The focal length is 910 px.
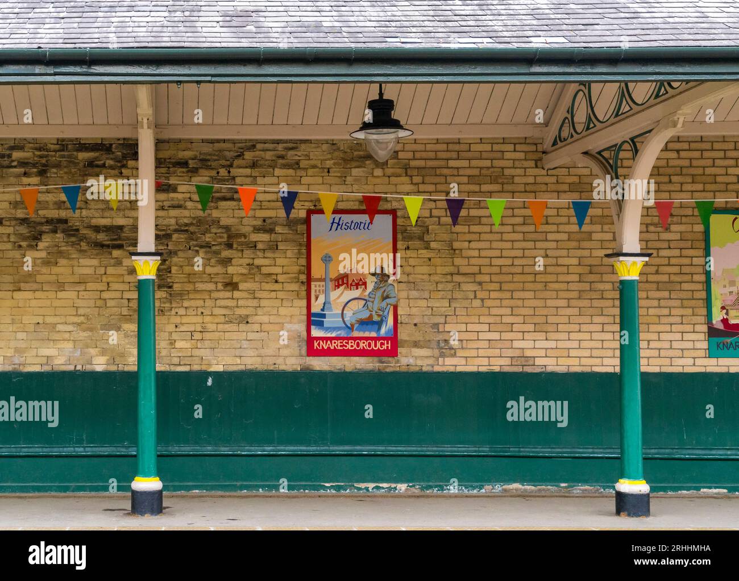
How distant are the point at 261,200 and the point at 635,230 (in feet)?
12.6

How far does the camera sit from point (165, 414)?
9.48 metres

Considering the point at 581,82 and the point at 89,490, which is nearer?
the point at 581,82

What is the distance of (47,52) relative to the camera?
22.2 ft

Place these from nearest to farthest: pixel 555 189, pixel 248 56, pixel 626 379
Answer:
pixel 248 56 < pixel 626 379 < pixel 555 189

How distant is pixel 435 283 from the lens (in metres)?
9.73

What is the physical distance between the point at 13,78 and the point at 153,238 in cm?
188

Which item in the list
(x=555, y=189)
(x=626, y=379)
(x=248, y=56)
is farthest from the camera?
(x=555, y=189)

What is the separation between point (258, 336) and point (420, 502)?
7.86 ft

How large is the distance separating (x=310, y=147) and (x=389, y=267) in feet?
5.00

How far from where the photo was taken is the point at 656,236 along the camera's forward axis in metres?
9.77

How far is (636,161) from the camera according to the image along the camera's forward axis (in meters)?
7.99

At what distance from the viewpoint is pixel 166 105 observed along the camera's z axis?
30.5 feet

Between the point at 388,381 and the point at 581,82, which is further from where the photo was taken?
the point at 388,381

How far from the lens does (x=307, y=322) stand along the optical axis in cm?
964

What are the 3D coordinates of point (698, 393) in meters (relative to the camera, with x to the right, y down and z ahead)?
(3.48, 1.09, 9.66)

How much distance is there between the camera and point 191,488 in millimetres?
9422

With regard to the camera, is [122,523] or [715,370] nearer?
[122,523]

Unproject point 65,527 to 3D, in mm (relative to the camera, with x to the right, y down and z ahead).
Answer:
(-2581, 2013, 7754)

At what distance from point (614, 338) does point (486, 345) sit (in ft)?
4.47

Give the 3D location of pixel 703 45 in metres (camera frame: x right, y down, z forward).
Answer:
(2.56, -1.88, 7.01)

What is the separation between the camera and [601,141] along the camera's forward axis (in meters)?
8.45

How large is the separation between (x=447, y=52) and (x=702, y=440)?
5.22 meters
